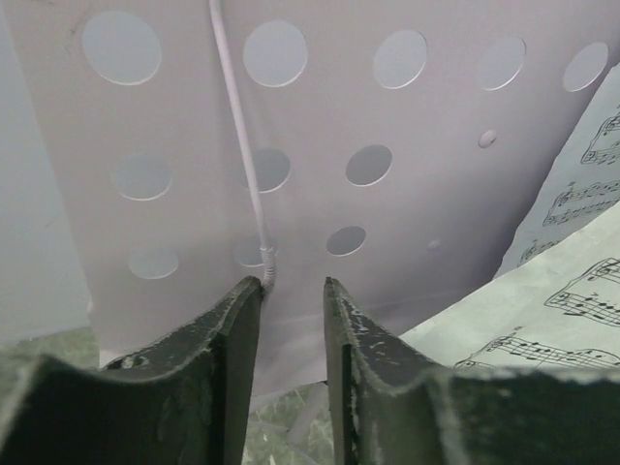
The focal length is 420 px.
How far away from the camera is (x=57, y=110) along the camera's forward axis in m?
0.118

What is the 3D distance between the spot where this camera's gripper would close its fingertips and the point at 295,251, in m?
0.035

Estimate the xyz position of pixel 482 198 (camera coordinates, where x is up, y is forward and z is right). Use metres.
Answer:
(0.017, 0.201, 0.083)

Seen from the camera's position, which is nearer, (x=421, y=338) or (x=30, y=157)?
(x=421, y=338)

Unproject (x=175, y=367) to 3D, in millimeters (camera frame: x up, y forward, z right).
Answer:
(-23, 70, -22)

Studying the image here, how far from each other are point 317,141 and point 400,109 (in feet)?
0.105

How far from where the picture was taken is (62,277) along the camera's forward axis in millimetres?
572

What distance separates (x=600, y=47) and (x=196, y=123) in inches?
6.12

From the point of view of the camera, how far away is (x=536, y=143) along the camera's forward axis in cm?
18.7

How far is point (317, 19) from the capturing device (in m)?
0.120

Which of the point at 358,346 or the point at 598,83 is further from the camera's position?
the point at 598,83

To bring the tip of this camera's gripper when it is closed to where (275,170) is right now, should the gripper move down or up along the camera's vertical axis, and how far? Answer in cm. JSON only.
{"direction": "up", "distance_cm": 4.1}

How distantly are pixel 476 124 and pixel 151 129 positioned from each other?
0.122m

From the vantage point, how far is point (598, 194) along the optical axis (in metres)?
0.229

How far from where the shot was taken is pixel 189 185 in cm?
14.3

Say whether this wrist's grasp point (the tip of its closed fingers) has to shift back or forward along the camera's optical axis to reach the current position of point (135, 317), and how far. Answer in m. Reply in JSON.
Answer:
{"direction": "forward", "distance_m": 0.028}

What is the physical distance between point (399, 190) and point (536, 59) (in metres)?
0.069

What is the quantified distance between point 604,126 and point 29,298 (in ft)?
2.187

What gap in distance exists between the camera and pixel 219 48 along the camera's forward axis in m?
0.116

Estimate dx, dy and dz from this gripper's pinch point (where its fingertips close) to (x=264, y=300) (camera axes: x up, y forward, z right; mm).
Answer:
(-14, 49, -15)

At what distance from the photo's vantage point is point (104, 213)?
14.2 centimetres

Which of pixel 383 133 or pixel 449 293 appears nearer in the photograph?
pixel 383 133

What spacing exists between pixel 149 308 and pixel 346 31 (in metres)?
0.132

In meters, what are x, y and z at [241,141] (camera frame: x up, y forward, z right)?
(0.030, 0.137, -0.022)

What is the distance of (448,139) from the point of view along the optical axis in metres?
0.167

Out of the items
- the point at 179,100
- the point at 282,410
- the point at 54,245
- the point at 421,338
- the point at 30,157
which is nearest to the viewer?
the point at 179,100

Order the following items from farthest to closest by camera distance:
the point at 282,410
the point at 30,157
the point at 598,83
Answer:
the point at 282,410, the point at 30,157, the point at 598,83
